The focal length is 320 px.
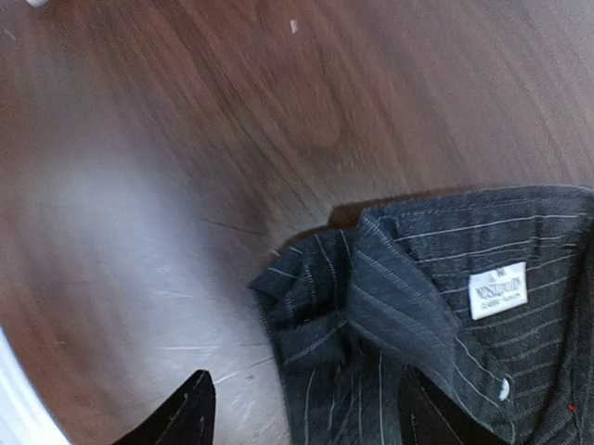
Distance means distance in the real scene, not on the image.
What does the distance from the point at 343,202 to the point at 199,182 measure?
8.4 centimetres

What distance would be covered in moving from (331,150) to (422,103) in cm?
6.8

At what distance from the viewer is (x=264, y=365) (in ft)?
0.56

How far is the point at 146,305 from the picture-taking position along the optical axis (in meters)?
0.17

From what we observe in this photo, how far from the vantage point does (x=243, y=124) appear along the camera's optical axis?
0.18 metres

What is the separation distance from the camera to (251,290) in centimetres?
17.1

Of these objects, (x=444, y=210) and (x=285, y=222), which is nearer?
(x=444, y=210)

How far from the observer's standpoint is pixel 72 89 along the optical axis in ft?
0.59

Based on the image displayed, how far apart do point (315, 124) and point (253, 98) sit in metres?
0.04

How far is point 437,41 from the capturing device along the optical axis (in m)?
0.18

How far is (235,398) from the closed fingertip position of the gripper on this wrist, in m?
0.10

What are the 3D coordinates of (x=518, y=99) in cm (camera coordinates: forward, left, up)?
(18.0, -15.8, 8.8)

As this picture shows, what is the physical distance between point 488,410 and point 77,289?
0.26 meters

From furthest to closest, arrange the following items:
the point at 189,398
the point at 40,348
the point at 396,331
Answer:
the point at 40,348 → the point at 396,331 → the point at 189,398

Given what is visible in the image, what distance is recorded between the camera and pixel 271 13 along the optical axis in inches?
7.16

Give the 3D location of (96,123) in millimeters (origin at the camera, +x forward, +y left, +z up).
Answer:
(177, 140, 66)

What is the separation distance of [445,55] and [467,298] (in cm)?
16.0

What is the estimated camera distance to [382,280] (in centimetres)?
13.4

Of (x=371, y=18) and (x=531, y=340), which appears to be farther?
(x=371, y=18)

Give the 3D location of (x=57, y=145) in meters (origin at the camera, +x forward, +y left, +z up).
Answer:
(0.176, 0.178, 0.055)

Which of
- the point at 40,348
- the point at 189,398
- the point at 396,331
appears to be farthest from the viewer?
the point at 40,348

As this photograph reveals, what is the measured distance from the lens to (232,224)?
174mm

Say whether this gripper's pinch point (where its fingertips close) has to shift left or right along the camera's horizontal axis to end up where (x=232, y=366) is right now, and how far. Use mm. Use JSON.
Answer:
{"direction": "left", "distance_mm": 42}

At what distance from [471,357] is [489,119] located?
15.0 centimetres

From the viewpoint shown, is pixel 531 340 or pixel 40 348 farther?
pixel 40 348

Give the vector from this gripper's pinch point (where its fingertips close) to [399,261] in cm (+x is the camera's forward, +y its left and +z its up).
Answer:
(4.3, -4.2, 3.6)

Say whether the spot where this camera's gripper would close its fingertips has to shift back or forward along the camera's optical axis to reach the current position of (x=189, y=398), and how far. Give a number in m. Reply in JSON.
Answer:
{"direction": "back", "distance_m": 0.020}
